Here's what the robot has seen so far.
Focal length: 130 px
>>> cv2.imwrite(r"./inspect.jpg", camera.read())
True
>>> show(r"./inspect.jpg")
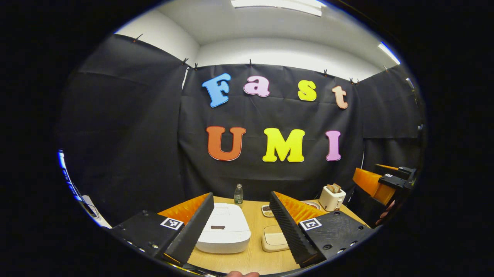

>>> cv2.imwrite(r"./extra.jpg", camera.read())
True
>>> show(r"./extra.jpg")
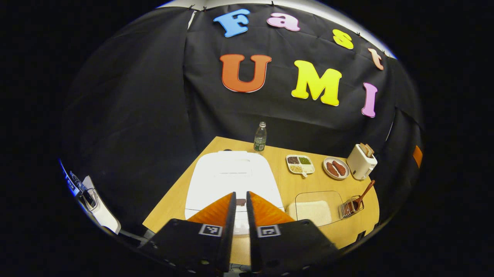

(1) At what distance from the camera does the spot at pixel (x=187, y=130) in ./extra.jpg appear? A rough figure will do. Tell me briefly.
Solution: The depth is 32 in.
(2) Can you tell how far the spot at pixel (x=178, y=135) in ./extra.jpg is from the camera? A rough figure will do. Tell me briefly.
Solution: That's 29 in.
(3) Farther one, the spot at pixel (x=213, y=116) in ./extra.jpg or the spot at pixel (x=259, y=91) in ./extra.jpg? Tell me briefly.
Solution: The spot at pixel (x=213, y=116) in ./extra.jpg is further away.
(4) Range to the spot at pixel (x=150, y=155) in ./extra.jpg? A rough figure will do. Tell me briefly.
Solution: I'd say 23 in.
